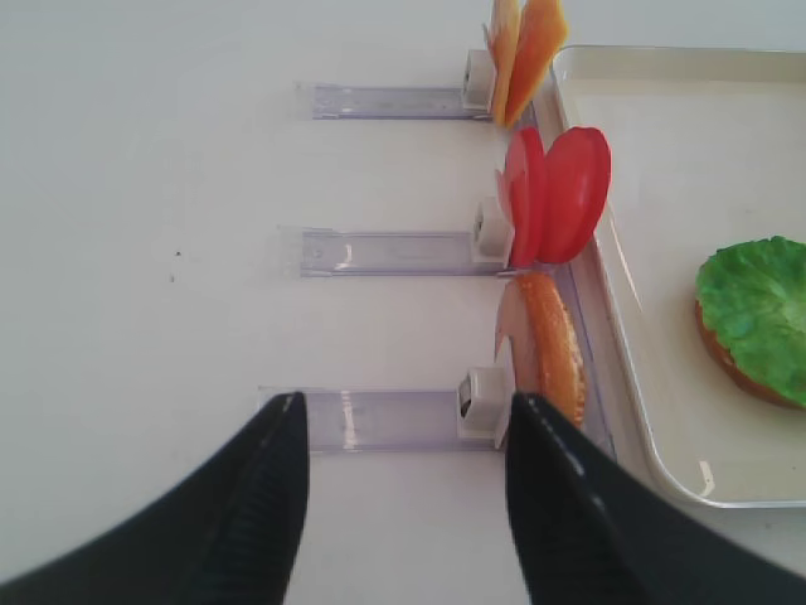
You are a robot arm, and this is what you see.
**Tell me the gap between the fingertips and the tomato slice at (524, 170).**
Something like 0.244 m.

